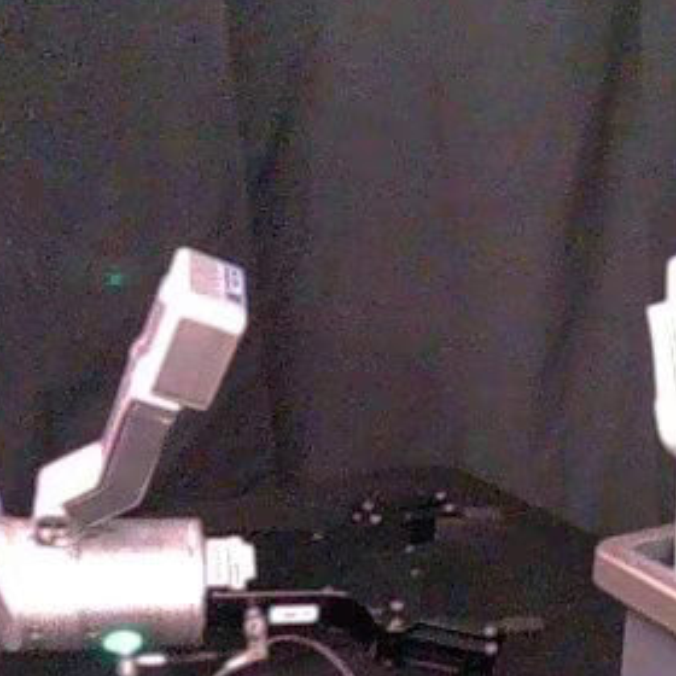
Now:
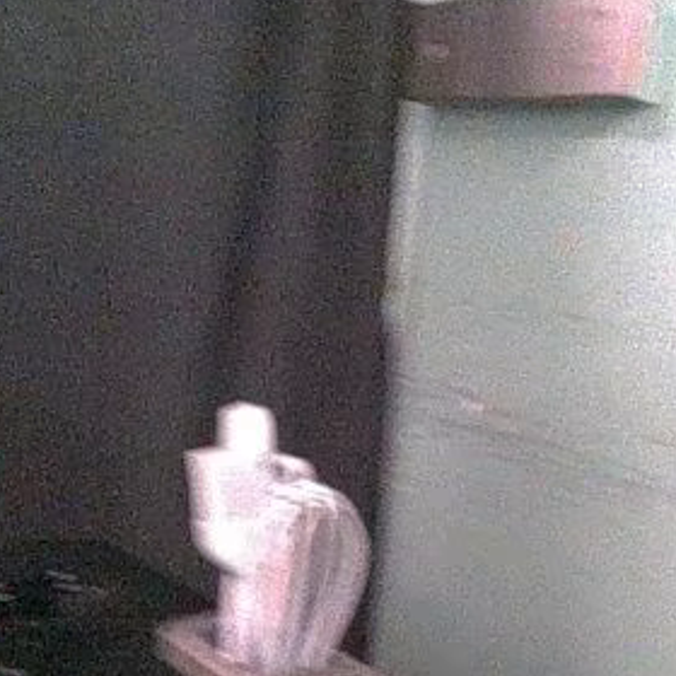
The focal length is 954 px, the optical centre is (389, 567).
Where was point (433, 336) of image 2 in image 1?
out of view
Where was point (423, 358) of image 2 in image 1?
out of view
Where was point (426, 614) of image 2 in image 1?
out of view
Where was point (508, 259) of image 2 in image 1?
out of view
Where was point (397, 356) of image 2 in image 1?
out of view
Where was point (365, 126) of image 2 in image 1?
out of view
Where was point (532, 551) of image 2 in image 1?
out of view
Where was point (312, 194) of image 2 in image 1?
out of view
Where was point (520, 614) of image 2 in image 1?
out of view
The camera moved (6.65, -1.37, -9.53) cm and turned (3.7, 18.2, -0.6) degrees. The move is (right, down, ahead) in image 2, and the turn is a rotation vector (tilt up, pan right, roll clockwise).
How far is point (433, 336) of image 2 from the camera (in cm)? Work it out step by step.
In image 1: out of view, so can't triangulate
Depth ~ 103.6 cm
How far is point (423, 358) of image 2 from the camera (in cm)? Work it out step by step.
In image 1: out of view, so can't triangulate
Depth ~ 105.0 cm
